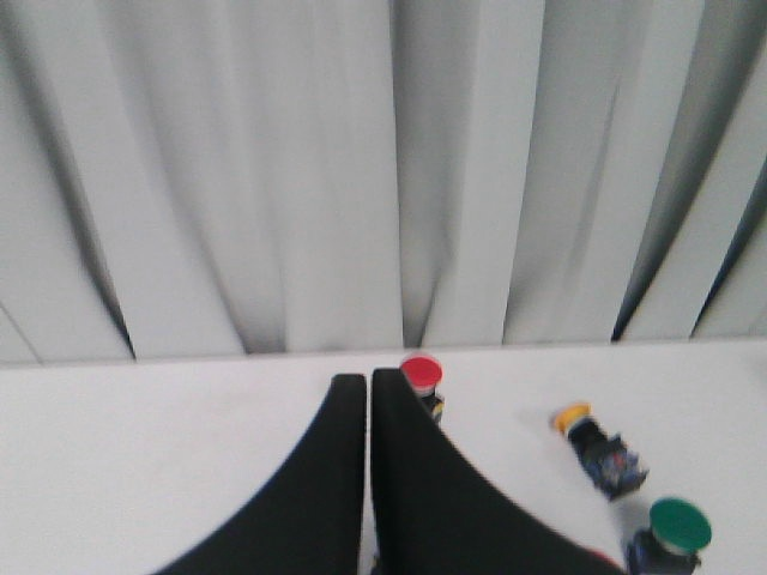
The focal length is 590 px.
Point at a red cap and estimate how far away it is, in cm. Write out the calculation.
Location: (422, 370)
Opposite edges: (413, 355), (433, 387)
Size in the image = √((433 − 413)² + (387 − 355)²) = 38 px
Physical size ≈ 3.4 cm
Distance from the camera = focal length × physical size ÷ size in the image = 590 × 3.4 ÷ 38 = 52.8 cm
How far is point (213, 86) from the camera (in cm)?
45.5
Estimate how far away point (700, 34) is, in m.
0.451
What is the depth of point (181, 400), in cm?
59.3
